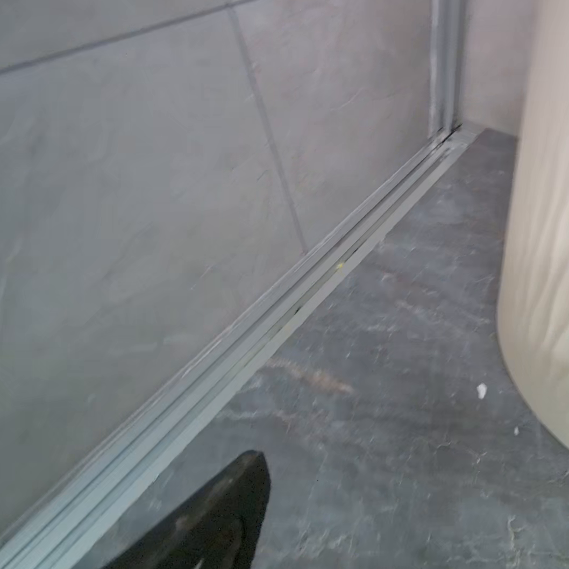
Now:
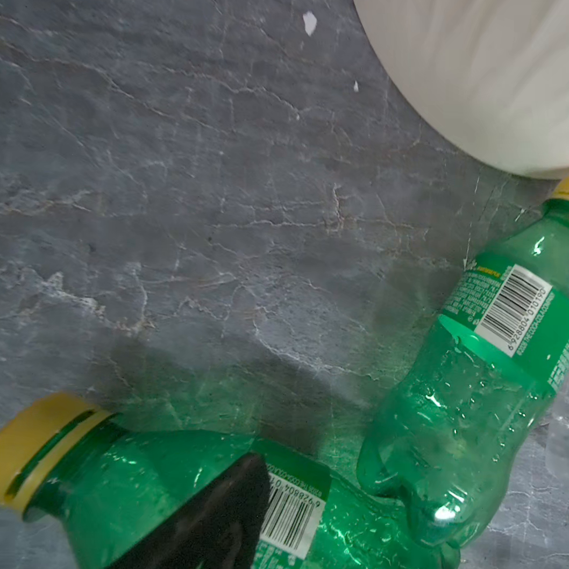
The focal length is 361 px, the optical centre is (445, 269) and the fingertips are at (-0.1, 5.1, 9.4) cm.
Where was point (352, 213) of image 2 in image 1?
[526, 546]
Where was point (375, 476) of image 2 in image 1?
out of view
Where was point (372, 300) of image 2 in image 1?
out of view
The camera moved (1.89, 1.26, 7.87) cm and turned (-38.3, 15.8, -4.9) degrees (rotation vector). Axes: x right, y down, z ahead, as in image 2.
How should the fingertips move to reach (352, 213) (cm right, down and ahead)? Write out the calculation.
Match in image 1: (526, 546)
Lens distortion: small
With the camera's turn undone = (526, 546) rotated by (38.3, -15.8, 4.9) degrees = (406, 262)
Shift in x = 406 − 352 = 54 px
Pixels from centre = 406 − 445 = -39 px
Depth = (focal length × move right − pixels from centre × move ahead) ÷ shift = (361 × 1.89 − (-39) × 7.87) ÷ 54 = (682.29 − (-306.93)) ÷ 54 = 989.22 ÷ 54 = 18.3 cm
Right of the camera ≈ -4.7 cm
Down from the camera ≈ -2.6 cm
From the fingertips = (right, down, depth) − fingertips = (-4.7, -2.6, 18.3) − (-0.1, 5.1, 9.4) = (-4.6, -7.7, 8.9) cm
Between the fingers? no
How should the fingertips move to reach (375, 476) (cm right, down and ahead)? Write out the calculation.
Match in image 1: out of view, so can't triangulate
Estimated depth ≈ 14.0 cm
Right of the camera ≈ -2.7 cm
Down from the camera ≈ 7.5 cm
From the fingertips = (right, down, depth) − fingertips = (-2.7, 7.5, 14.0) − (-0.1, 5.1, 9.4) = (-2.6, 2.4, 4.6) cm
Between the fingers? no
